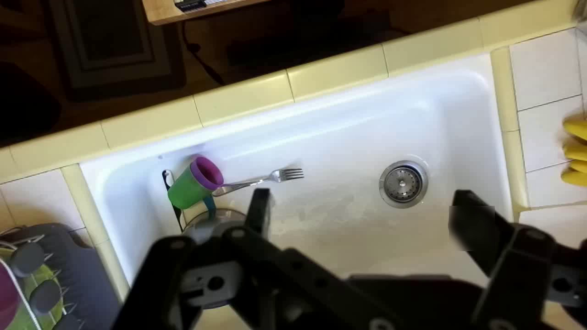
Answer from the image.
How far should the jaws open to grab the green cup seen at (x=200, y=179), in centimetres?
6.9 cm
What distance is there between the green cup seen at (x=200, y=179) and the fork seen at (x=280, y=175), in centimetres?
16.6 cm
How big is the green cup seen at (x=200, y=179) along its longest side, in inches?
4.5 in
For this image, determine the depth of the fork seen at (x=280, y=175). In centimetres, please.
72.3 cm
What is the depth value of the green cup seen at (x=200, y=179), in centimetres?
66.0 cm
